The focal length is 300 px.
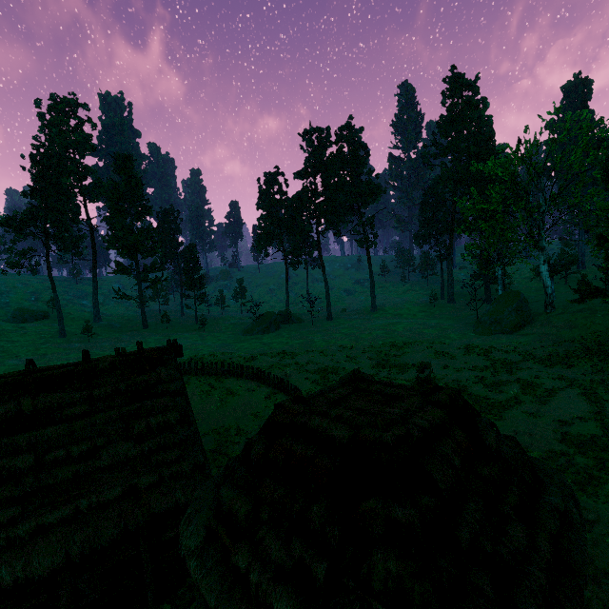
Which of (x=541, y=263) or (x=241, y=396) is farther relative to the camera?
(x=541, y=263)

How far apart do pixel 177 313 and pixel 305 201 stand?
4138 centimetres

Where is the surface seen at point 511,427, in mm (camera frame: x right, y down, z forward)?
(11215, 6677, 16500)

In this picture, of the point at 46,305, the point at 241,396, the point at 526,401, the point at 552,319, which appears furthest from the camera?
the point at 46,305

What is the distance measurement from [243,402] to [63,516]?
15536 mm

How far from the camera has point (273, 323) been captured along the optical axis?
52656mm

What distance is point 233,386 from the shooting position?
26.1 metres

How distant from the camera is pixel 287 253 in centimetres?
5584

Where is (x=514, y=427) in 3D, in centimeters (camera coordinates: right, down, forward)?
(1134, 666, 1645)

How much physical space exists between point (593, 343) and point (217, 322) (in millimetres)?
57994

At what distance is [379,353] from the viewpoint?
34125 mm

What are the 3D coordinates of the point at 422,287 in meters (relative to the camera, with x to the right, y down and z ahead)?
(28.99, -4.11, 75.12)

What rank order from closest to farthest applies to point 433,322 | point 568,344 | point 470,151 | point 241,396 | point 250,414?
point 250,414
point 241,396
point 568,344
point 433,322
point 470,151

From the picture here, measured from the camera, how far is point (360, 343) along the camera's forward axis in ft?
127

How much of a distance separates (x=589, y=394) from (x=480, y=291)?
52.0m

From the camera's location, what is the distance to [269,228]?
6169 cm

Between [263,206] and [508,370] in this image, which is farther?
[263,206]

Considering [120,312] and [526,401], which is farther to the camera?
[120,312]

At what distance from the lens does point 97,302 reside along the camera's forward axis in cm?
6175

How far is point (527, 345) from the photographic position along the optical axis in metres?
31.0

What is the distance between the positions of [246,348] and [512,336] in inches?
1285

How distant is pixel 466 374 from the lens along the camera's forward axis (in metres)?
25.4

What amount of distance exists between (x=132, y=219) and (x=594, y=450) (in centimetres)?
6496
